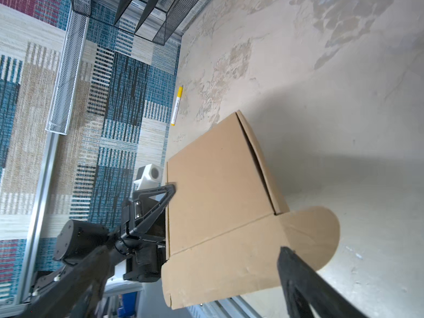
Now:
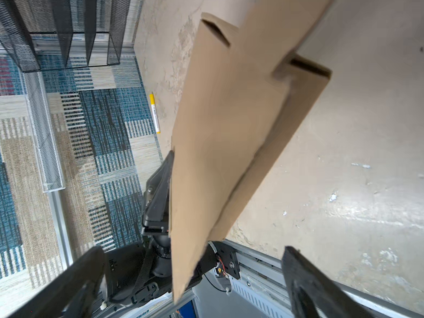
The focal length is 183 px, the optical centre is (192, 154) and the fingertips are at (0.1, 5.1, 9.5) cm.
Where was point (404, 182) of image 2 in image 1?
[386, 286]
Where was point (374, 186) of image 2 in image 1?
[358, 276]
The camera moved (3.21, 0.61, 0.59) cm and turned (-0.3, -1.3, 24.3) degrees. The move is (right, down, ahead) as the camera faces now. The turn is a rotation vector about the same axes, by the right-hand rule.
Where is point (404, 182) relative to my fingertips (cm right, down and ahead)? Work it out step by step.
In image 1: (386, 286)
Lens distortion: small, but non-square pixels can throw off triangulation
Depth ≈ 17.1 cm
Right of the camera ≈ 19.9 cm
Down from the camera ≈ 2.4 cm
Offset = (right, down, depth) - fingertips = (19.9, 2.4, 17.1) - (0.1, 5.1, 9.5) = (19.8, -2.7, 7.6) cm
Would closing now pinch that exact spot? no
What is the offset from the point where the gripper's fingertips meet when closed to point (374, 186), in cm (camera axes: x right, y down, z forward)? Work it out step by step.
In image 1: (358, 276)
Lens distortion: small, but non-square pixels can throw off triangulation
Depth ≈ 19.0 cm
Right of the camera ≈ 19.0 cm
Down from the camera ≈ 3.1 cm
Offset = (right, down, depth) - fingertips = (19.0, 3.1, 19.0) - (0.1, 5.1, 9.5) = (18.9, -2.0, 9.5) cm
Would closing now pinch that exact spot? no
